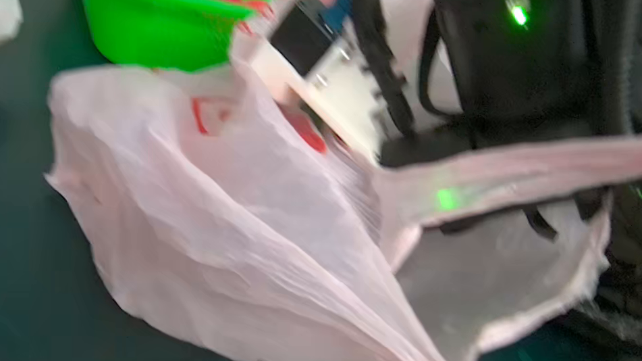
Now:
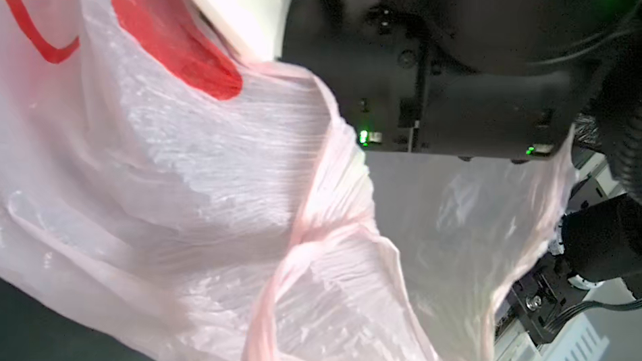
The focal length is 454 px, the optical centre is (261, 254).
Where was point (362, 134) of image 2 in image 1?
moved
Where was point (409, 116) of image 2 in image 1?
moved
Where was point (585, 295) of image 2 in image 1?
out of view
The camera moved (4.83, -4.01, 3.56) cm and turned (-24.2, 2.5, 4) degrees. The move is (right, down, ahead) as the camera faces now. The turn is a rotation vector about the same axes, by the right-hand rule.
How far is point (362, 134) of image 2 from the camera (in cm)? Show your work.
In image 1: it moved, so can't triangulate
Depth ≈ 15.1 cm
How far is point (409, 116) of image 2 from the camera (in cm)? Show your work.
In image 1: it moved, so can't triangulate
Depth ≈ 14.5 cm
